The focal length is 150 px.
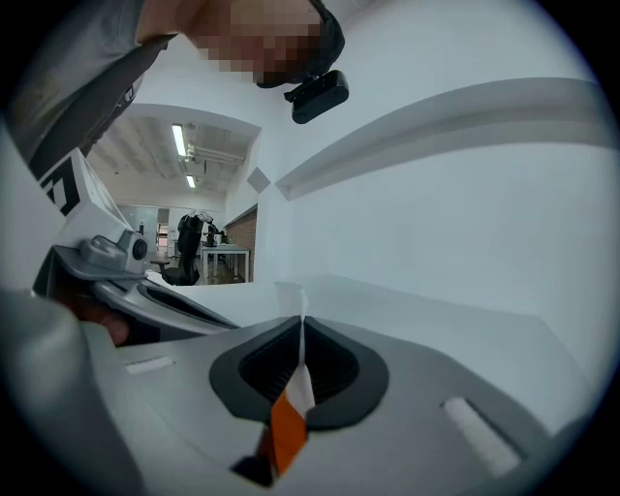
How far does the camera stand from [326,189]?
98.0 cm

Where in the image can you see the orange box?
(288,430)

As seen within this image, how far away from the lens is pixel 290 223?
4.525 feet

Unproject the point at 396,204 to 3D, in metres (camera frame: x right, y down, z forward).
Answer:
(0.406, -0.182, 0.598)

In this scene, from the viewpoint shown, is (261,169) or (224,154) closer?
(261,169)

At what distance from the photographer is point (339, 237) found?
2.900 ft

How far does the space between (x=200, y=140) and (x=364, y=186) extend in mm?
4084

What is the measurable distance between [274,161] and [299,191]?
1.392 ft

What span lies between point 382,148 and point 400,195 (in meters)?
0.28

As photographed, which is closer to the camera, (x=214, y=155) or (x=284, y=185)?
(x=284, y=185)

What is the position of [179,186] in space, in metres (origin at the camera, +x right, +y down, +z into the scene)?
(-5.109, -2.326, 4.510)

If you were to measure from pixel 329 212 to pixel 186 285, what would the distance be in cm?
185.2

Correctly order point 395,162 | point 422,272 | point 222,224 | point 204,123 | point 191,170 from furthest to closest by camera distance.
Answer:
1. point 222,224
2. point 191,170
3. point 204,123
4. point 395,162
5. point 422,272

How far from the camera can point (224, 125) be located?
1.19 meters

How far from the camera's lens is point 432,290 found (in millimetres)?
466

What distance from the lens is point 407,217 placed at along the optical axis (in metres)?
0.56

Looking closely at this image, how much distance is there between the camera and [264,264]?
1359 mm

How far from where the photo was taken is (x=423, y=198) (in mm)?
499
